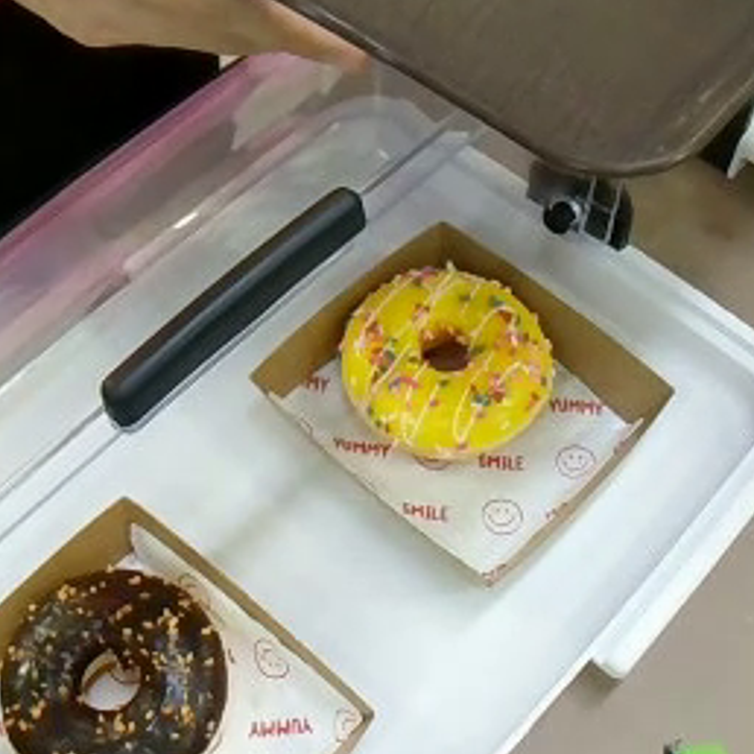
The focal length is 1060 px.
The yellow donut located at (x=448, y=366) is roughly 90 millimetres across.
